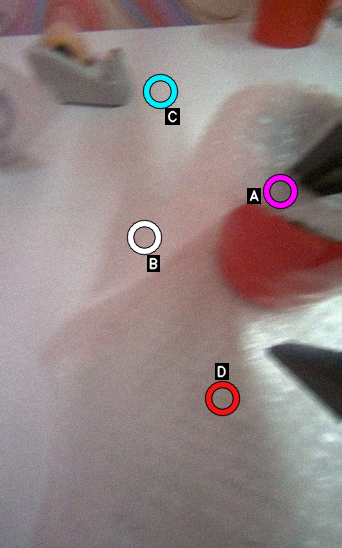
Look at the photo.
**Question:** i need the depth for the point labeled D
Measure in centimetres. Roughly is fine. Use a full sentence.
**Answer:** The point labeled D appears at a camera distance of 12 cm.

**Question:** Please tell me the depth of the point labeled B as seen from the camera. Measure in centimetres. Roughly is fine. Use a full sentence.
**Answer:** Seen from the camera, the point labeled B lies at a depth of 17 cm.

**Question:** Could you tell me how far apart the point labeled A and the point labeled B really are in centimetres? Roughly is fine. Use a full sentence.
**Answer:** From the point labeled A to the point labeled B it is 11 cm.

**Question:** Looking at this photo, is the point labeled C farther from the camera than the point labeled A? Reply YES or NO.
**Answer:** YES

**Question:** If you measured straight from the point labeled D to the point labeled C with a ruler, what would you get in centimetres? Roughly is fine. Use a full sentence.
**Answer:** The point labeled C lies at a distance from the point labeled D of about 37 cm.

